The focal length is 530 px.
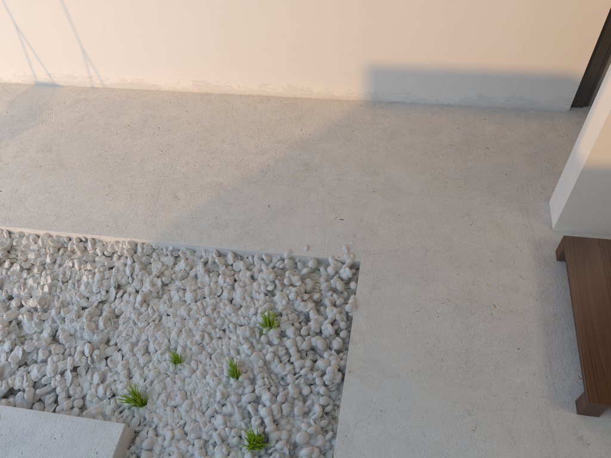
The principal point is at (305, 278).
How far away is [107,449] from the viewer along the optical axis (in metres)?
1.73

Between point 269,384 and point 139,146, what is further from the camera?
point 139,146

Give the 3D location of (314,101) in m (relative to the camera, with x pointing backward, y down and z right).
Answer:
(-2.84, -0.96, 0.05)

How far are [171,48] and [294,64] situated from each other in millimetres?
654

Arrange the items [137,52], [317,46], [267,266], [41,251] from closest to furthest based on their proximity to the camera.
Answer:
[267,266]
[41,251]
[317,46]
[137,52]

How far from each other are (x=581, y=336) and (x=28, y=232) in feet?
7.72

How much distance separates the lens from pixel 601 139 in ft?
6.00

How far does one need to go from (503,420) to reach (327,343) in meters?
0.66

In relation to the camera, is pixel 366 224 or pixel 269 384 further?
pixel 366 224

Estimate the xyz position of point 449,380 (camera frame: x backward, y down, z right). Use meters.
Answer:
(-1.85, 0.36, 0.51)

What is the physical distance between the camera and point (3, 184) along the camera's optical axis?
2.61 metres

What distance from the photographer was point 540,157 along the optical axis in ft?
8.15

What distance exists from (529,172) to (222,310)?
5.04 ft

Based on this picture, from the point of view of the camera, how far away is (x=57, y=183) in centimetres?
259

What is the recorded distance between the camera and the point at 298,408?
5.97ft

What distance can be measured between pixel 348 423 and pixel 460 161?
1.39 metres

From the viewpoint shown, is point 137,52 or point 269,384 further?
point 137,52

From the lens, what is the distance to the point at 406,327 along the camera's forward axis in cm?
199

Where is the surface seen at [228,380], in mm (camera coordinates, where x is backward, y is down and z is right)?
(-1927, 373, -283)

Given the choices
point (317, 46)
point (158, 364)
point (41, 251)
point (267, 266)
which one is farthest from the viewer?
point (317, 46)

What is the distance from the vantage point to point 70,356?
78.1 inches

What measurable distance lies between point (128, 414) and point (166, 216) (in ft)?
3.08

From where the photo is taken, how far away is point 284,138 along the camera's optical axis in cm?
268
